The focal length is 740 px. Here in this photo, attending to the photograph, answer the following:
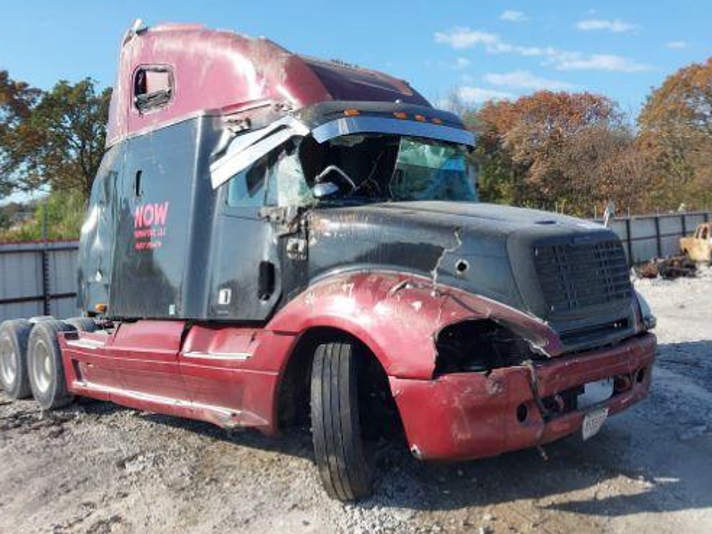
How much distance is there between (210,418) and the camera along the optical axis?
222 inches

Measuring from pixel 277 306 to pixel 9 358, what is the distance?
5116 millimetres

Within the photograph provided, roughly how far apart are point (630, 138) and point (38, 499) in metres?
37.0

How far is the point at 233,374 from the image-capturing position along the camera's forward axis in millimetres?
5354

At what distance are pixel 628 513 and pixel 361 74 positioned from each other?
13.4 feet

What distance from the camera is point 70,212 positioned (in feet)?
76.8

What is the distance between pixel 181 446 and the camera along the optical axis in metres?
6.39

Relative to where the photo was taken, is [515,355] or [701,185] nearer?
[515,355]

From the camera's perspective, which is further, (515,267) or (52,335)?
(52,335)

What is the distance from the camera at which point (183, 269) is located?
6.01 metres

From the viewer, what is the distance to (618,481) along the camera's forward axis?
5.04 meters

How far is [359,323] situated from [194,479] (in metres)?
2.06

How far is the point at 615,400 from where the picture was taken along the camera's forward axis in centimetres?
484

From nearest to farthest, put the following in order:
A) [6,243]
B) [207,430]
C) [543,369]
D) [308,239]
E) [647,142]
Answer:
1. [543,369]
2. [308,239]
3. [207,430]
4. [6,243]
5. [647,142]

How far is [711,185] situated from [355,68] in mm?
39004

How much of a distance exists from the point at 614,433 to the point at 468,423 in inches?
91.0

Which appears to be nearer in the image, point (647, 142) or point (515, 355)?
point (515, 355)

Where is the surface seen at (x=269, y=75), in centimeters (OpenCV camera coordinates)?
(-67, -148, 569)

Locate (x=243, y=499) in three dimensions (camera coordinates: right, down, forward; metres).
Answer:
(-0.77, 1.59, 5.11)

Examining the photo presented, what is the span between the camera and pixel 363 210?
494 centimetres

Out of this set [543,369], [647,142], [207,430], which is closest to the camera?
[543,369]

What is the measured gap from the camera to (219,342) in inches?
224

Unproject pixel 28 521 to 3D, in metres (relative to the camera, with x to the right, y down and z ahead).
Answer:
(-2.20, 1.71, 5.01)
